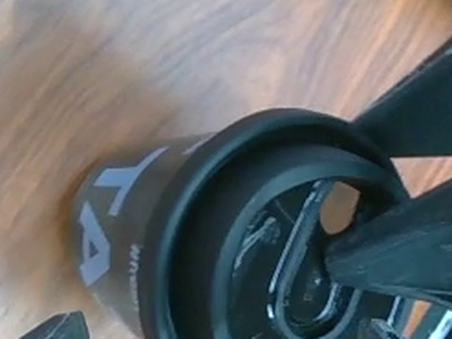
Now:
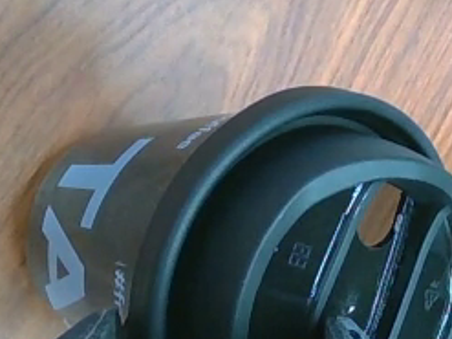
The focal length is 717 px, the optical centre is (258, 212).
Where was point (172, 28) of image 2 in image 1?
[203, 65]
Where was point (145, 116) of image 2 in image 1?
[174, 135]
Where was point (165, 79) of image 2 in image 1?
[195, 107]
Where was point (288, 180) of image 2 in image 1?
[269, 176]
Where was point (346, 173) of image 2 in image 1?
[313, 173]
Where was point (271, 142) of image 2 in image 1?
[261, 149]
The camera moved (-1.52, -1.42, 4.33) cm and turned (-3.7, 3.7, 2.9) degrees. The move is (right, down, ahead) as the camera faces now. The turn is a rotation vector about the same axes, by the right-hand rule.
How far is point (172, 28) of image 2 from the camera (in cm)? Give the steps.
Same point in image 1: (203, 65)
Lens distortion: small
Without the rotation = (203, 65) rotated by (3.7, -3.7, -2.9) degrees = (146, 19)
Shift in x = 146 - 172 = -26 px
Pixels from centre = 146 - 258 = -112 px
Depth = (focal length * move right - pixels from centre * move ahead) / shift = (717 * (-1.52) - (-112) * 4.33) / (-26) = (-1089.84 - (-484.96)) / (-26) = -604.88 / (-26) = 23.3 cm
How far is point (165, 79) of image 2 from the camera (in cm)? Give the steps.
Same point in image 1: (195, 107)
Lens distortion: small
Without the rotation = (195, 107) rotated by (3.7, -3.7, -2.9) degrees = (140, 63)
Shift in x = 140 - 165 = -25 px
Pixels from centre = 140 - 258 = -118 px
Depth = (focal length * move right - pixels from centre * move ahead) / shift = (717 * (-1.52) - (-118) * 4.33) / (-25) = (-1089.84 - (-510.94)) / (-25) = -578.9 / (-25) = 23.2 cm
